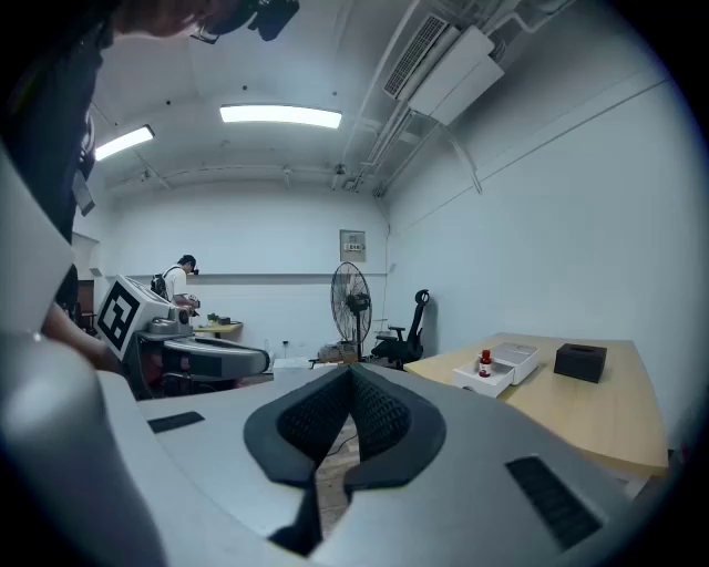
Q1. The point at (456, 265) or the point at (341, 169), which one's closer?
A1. The point at (456, 265).

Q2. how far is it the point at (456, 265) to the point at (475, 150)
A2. 123 centimeters.

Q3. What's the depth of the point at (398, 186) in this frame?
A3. 258 centimeters.

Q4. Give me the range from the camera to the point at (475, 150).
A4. 120 centimeters.

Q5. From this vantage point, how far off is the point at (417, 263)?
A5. 227 centimeters.

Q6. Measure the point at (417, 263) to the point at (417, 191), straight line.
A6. 105 centimeters.

